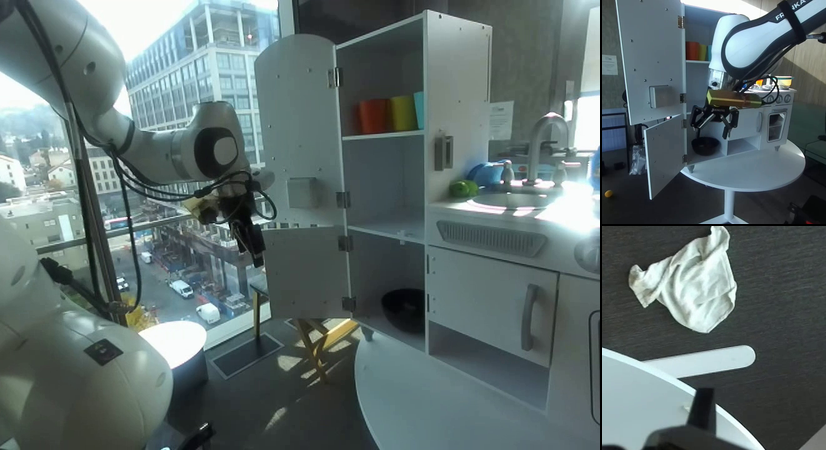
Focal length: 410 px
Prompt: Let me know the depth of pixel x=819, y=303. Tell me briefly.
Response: I'd estimate 1.34 meters.

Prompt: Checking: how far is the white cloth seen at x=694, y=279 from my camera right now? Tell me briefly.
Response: 1.28 meters or so.

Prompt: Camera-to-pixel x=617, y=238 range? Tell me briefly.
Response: Maybe 1.24 meters.

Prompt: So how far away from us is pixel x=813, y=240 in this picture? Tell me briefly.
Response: Maybe 1.26 meters.

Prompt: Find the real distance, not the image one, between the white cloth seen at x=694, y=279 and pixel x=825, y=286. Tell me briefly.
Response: ~0.43 meters

